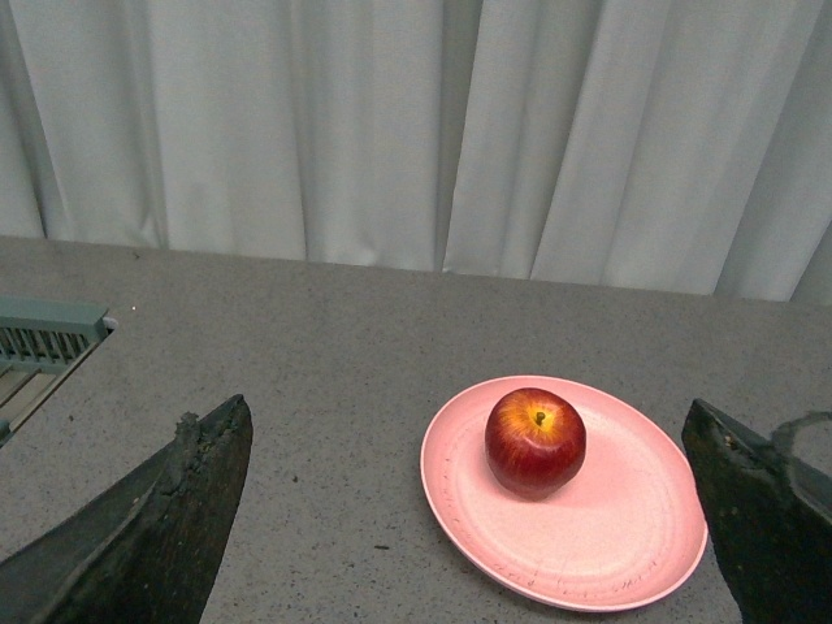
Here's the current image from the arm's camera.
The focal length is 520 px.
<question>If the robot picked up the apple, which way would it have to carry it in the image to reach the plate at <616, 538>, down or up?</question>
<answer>down</answer>
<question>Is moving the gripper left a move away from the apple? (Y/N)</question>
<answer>Y</answer>
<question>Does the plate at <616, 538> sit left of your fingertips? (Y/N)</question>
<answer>N</answer>
